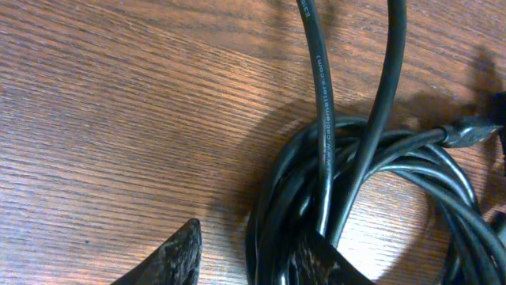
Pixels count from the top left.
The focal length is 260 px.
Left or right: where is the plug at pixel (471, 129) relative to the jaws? Right
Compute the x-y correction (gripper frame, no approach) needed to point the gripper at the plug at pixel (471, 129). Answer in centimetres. Right 9.3 centimetres, up 3.0 centimetres
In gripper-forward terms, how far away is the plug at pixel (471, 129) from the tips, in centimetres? ~2.9 centimetres
